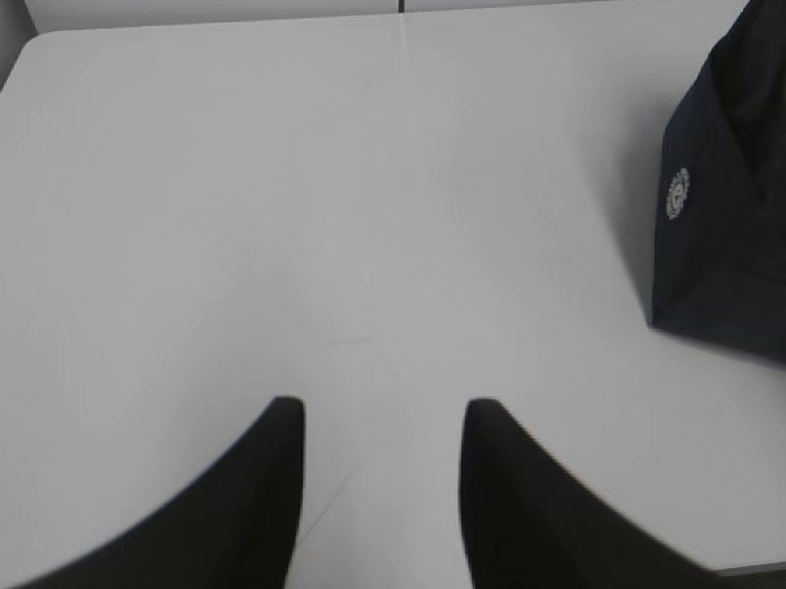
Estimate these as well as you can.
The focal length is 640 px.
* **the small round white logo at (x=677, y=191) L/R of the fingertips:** right
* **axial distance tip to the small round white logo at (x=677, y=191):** 31.2 centimetres
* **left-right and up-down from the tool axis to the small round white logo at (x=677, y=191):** 19.7 centimetres to the right / 3.6 centimetres down
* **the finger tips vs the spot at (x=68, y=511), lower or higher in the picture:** higher
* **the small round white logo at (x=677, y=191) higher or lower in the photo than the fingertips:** higher
